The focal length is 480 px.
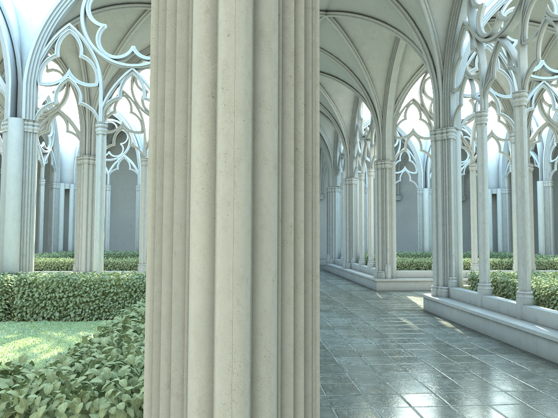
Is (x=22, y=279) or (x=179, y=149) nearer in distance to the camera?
(x=179, y=149)

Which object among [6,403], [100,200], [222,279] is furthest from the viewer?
[100,200]

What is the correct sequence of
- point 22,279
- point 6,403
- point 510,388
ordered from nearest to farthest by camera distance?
point 6,403 < point 510,388 < point 22,279

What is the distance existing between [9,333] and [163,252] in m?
7.32

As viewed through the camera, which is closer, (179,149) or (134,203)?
(179,149)

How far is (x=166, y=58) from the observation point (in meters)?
1.92

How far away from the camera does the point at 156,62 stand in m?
1.97

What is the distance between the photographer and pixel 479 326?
848 centimetres

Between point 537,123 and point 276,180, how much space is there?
23.1 metres

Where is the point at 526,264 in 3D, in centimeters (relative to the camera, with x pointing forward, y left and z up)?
(773, -396, -89)

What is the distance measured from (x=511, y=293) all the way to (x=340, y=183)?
43.7ft

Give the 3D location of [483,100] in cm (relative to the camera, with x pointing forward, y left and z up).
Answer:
(924, -391, 208)

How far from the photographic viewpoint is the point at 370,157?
17160 mm

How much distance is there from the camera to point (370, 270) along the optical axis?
16.7 meters

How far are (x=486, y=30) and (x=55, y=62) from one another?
42.5 ft

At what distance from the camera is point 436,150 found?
35.5 ft

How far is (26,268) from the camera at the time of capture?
9.95m

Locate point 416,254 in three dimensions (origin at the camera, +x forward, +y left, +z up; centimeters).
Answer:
(2321, -661, -219)

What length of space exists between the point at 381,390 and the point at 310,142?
4078 mm

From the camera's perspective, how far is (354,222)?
64.6ft

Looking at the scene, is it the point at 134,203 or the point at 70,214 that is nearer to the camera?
the point at 70,214

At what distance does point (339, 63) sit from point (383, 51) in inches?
64.5

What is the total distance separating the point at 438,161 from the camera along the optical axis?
10735 mm
